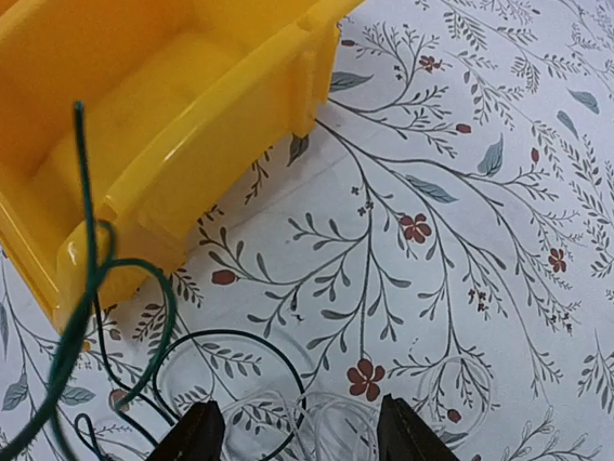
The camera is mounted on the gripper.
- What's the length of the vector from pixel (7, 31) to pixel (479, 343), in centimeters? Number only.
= 26
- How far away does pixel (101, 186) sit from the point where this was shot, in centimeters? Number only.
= 17
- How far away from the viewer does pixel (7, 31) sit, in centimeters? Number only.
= 10
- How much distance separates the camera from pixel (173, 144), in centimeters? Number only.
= 10
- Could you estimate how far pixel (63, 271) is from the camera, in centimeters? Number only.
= 9
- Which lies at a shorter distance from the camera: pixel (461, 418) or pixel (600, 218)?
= pixel (461, 418)
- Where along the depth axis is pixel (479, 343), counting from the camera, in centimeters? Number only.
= 16
